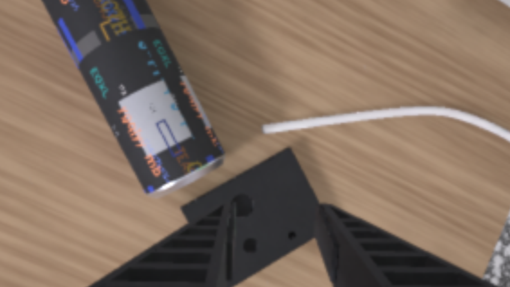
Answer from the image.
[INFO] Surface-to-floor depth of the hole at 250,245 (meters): 0.005
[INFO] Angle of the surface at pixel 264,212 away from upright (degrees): 89
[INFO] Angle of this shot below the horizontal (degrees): 79
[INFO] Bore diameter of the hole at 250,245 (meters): 0.010
